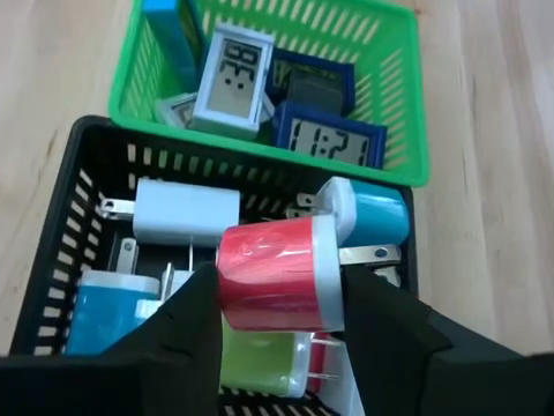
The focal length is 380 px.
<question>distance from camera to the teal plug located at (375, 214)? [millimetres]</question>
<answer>Somewhere near 166mm.</answer>
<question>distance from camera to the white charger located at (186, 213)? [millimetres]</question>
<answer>Somewhere near 161mm.</answer>
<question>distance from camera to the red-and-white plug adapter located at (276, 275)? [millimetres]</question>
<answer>Somewhere near 98mm.</answer>
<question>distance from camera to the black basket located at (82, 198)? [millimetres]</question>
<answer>Somewhere near 148mm.</answer>
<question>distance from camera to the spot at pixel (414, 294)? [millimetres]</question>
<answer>Somewhere near 170mm.</answer>
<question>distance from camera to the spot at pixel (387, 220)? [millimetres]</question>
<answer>Somewhere near 167mm.</answer>
